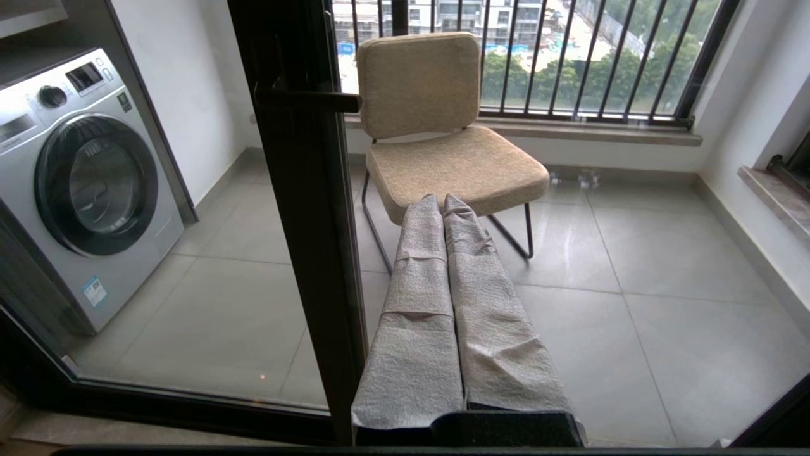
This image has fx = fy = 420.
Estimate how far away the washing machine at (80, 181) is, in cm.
130.7
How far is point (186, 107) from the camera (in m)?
1.742
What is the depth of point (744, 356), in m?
1.375
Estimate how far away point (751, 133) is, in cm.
176.1
